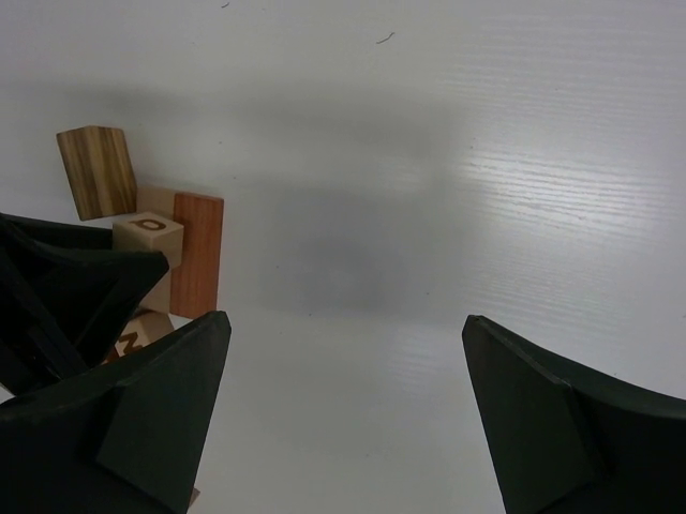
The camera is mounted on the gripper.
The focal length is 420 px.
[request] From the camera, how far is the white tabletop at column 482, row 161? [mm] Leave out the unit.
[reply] 255
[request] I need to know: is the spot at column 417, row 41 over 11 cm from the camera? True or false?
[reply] True
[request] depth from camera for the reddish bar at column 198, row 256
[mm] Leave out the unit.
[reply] 292
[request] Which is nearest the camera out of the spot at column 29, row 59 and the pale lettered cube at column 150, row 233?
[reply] pale lettered cube at column 150, row 233
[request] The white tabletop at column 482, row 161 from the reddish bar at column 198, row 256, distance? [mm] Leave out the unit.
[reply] 198
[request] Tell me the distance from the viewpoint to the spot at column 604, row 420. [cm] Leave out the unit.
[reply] 6.7
